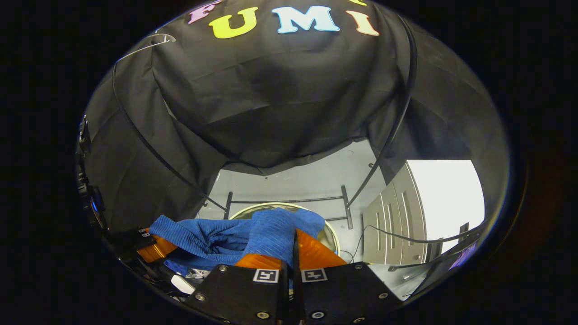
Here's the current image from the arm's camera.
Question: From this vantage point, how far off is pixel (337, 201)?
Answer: 96 cm.

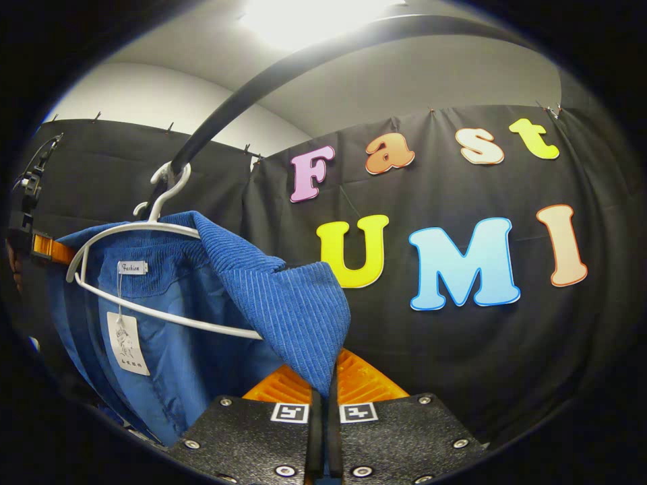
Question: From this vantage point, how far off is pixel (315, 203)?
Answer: 102 cm.

